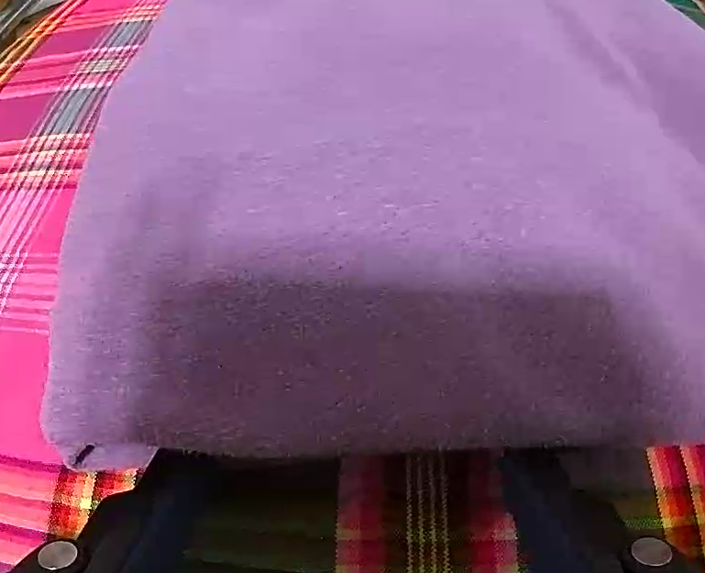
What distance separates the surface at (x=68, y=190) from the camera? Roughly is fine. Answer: 188 millimetres
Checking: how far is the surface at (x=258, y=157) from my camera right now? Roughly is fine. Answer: 120 millimetres
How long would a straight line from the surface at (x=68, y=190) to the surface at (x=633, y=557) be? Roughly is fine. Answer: 203 millimetres
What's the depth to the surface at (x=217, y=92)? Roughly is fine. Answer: 141 millimetres
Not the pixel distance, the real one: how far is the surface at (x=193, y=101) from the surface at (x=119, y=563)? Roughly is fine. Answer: 111 millimetres
